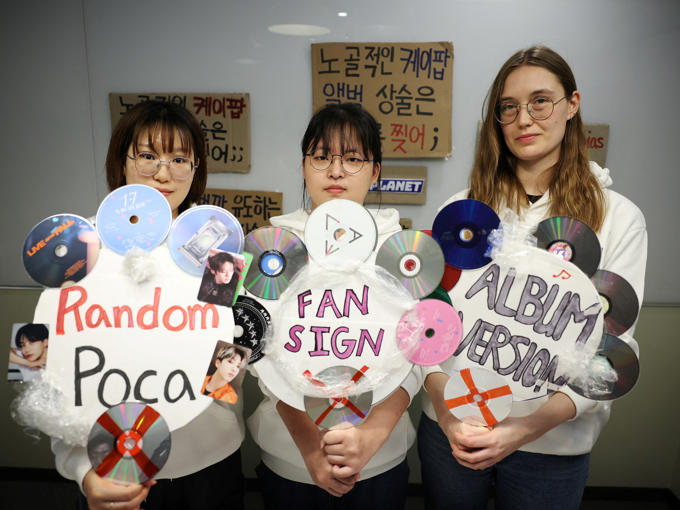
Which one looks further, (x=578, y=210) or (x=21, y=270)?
(x=21, y=270)

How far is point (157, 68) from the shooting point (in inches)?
59.7

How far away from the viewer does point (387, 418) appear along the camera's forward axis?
2.59ft

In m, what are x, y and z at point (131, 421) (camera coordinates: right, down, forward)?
(-0.31, 0.25, 0.62)

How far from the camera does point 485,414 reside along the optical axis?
0.70 m

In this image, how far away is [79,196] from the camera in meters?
1.61

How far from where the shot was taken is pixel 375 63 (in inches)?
58.9

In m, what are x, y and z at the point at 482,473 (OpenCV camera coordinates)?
(0.31, 0.48, 0.94)

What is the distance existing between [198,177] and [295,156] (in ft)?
2.10

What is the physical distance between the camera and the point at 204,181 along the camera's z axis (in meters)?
1.02

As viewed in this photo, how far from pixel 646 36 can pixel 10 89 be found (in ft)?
7.56

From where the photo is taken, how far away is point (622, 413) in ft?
5.46

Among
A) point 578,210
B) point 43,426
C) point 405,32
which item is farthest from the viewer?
point 405,32

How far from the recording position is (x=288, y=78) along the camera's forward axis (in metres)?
1.53

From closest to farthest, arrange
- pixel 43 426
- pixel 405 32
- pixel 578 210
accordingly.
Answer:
1. pixel 43 426
2. pixel 578 210
3. pixel 405 32

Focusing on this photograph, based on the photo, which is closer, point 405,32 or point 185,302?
point 185,302

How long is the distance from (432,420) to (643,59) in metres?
1.47

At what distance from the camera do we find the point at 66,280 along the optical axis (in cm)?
63

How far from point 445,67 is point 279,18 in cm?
62

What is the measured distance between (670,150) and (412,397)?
1.39 m

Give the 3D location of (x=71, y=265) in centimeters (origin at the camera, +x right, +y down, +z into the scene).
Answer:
(-41, 2, 63)

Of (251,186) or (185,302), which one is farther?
(251,186)

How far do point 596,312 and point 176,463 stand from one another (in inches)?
32.5
